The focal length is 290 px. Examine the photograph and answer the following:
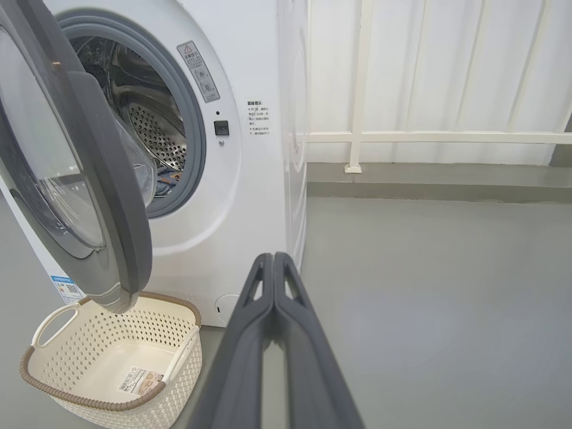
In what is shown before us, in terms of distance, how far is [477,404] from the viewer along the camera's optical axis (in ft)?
1.608

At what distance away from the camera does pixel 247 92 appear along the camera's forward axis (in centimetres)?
36.7

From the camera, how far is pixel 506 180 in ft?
3.733

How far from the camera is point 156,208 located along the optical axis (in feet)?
1.649

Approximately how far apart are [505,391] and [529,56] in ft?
3.466

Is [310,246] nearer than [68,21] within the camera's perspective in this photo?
No

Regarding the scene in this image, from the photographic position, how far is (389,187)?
1.164 meters

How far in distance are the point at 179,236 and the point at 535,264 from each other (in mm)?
910

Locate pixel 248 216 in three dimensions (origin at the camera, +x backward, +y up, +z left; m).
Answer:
(-0.459, -0.003, 0.060)

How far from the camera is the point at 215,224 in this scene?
0.489 m

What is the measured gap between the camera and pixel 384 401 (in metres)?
0.500

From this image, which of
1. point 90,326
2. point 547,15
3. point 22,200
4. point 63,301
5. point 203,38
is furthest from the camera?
point 547,15

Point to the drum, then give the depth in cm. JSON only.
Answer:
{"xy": [151, 126], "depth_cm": 72.7}

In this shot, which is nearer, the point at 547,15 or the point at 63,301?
the point at 63,301

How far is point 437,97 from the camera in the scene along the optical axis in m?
1.107

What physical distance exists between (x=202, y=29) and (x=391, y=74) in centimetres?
92.9

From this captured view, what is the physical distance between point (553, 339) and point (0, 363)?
1.158 meters

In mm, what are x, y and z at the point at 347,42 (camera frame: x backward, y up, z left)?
(-1030, 609, -213)
